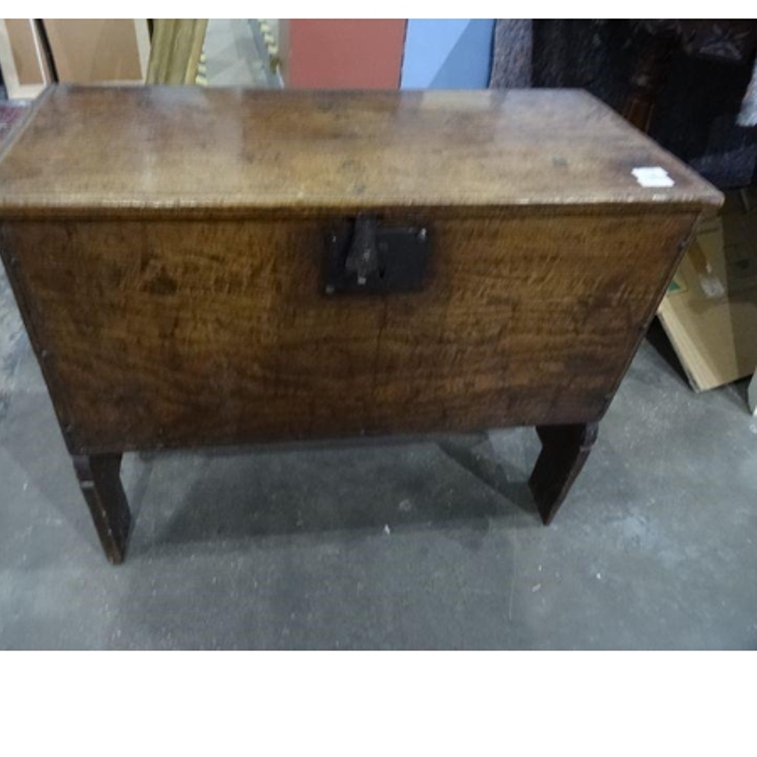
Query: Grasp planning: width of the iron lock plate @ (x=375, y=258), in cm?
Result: 11.8
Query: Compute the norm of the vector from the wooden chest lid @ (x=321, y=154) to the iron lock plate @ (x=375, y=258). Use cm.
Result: 16.8
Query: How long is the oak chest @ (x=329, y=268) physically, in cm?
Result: 81.3
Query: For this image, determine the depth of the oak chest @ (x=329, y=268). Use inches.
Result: 41.6
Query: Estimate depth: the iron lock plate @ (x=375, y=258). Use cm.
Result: 103.5
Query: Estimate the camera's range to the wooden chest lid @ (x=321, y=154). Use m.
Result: 1.114
